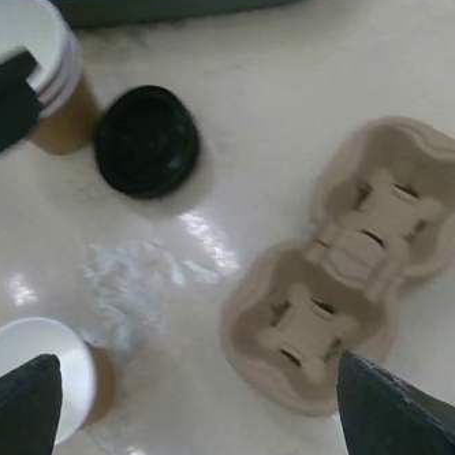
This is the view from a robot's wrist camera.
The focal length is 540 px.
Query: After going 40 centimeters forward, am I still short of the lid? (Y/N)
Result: N
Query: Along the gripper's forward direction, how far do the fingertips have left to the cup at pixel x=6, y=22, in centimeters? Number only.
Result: 31.6
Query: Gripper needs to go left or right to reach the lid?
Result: left
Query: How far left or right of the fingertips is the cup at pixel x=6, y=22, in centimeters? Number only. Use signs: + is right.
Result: -14.1
